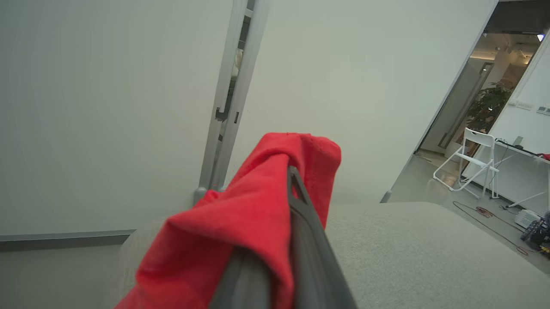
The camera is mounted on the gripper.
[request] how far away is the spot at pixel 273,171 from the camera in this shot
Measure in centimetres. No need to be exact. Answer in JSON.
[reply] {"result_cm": 9}
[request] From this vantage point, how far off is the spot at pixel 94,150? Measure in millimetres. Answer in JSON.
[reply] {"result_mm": 505}
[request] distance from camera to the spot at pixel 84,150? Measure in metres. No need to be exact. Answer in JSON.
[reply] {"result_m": 0.50}
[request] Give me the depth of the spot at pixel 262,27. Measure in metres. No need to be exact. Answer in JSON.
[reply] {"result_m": 0.54}
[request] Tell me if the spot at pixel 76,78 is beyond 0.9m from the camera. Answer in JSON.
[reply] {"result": false}
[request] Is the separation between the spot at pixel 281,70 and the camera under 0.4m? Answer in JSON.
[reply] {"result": false}
